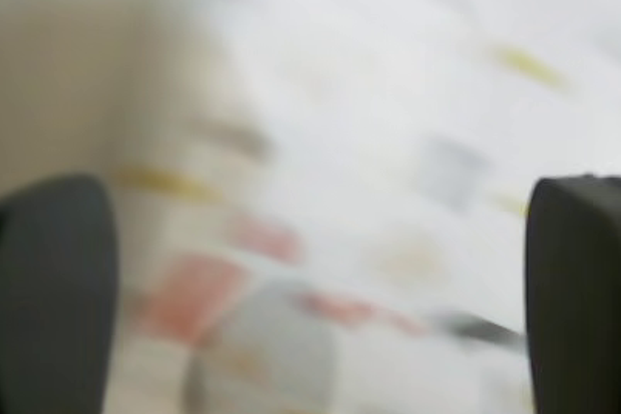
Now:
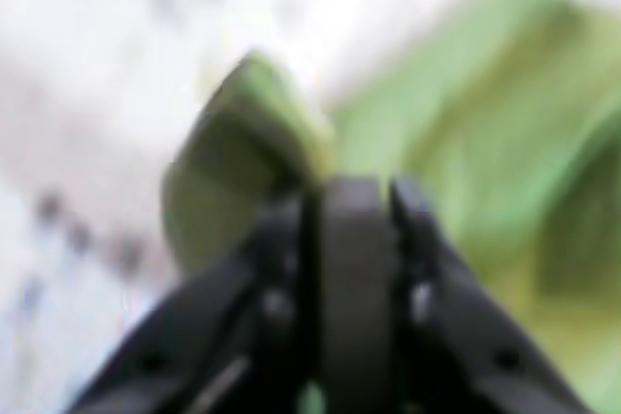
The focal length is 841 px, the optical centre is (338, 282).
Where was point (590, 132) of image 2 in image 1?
out of view
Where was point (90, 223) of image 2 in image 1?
out of view
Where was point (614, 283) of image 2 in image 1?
out of view
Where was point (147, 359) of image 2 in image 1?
on the gripper
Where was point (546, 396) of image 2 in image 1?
on the gripper
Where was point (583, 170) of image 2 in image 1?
out of view
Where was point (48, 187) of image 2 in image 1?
out of view
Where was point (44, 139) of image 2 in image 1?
out of view
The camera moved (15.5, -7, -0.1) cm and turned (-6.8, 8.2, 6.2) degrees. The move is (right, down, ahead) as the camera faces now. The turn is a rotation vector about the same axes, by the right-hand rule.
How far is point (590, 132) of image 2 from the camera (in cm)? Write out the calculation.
Same point in image 1: out of view, so can't triangulate
Depth ≈ 19.4 cm
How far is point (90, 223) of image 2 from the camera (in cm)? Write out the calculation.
Same point in image 1: out of view, so can't triangulate
Depth ≈ 19.8 cm
